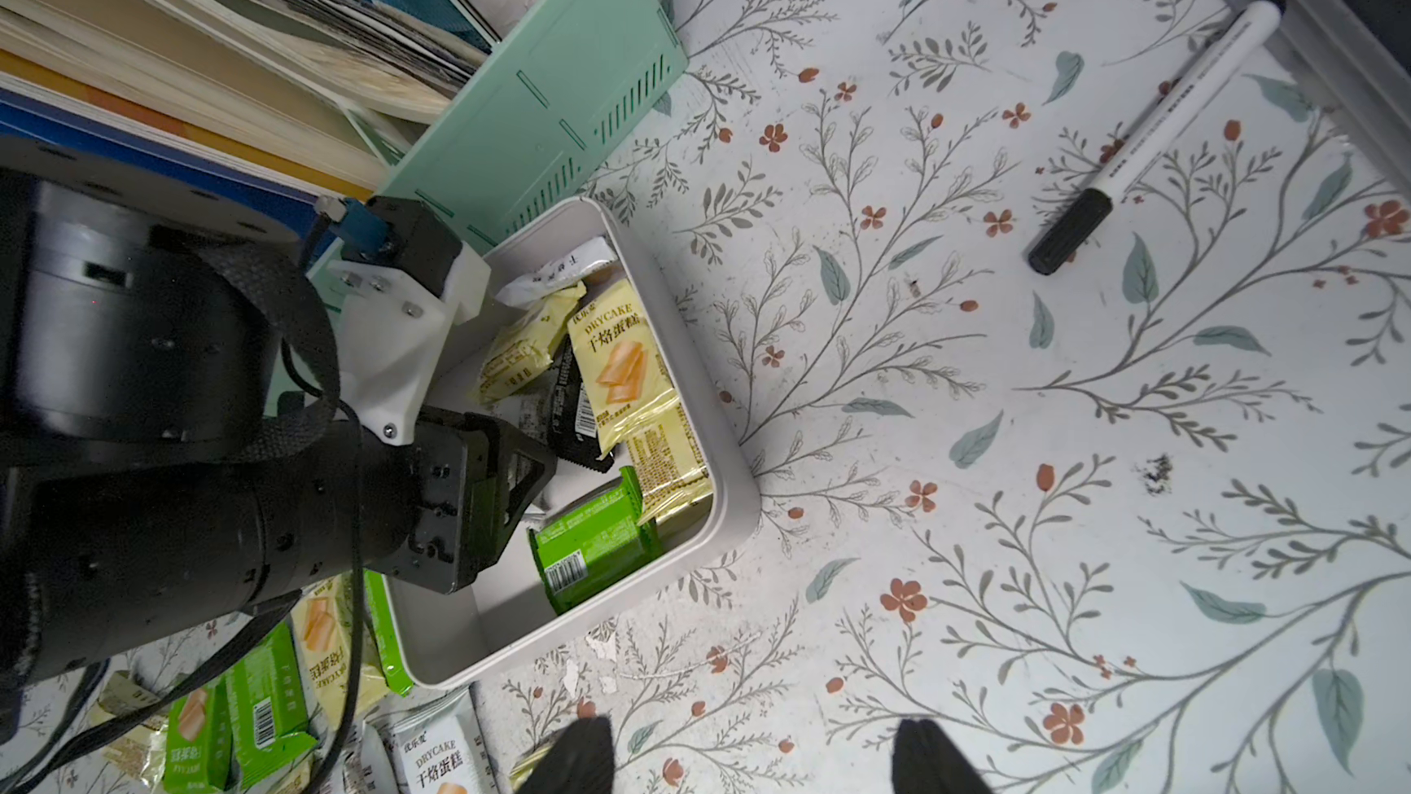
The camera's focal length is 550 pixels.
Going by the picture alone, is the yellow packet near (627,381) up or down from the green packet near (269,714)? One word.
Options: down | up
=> up
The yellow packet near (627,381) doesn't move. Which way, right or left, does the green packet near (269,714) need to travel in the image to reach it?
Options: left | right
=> right
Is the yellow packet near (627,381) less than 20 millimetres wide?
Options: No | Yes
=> No
